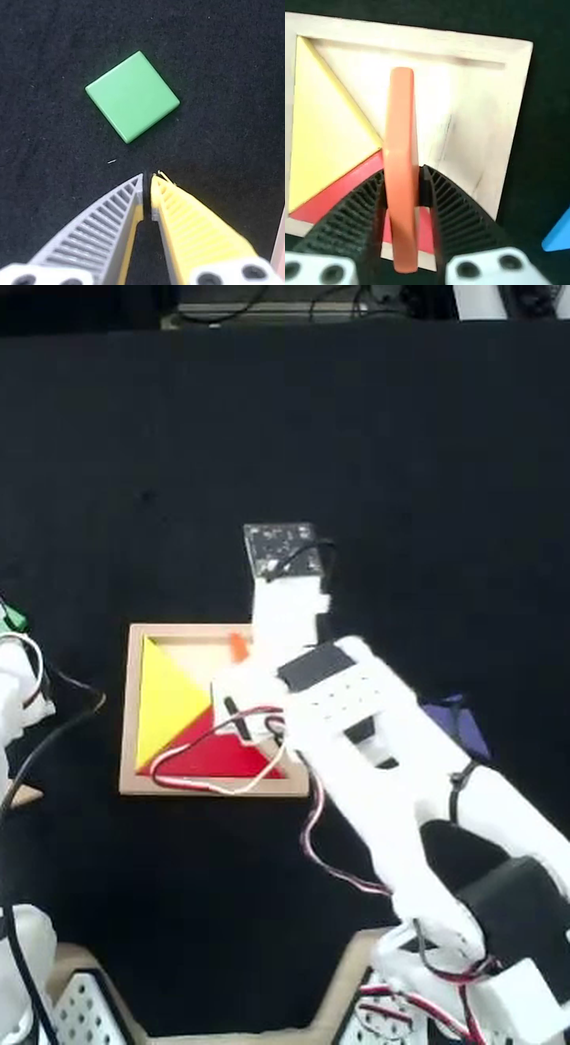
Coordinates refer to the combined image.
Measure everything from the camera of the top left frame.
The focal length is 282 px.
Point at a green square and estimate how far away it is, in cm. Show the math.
Pixel: (133, 96)
Edge pixels: (111, 69), (154, 124)
Size in pixels = √((154 - 111)² + (124 - 69)²) = 70 px
Physical size ≈ 3.5 cm
Depth = focal length × physical size / size in pixels = 282 × 3.5 / 70 = 14.1 cm
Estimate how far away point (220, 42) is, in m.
0.160
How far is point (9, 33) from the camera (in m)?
0.148
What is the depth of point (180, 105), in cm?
15.3
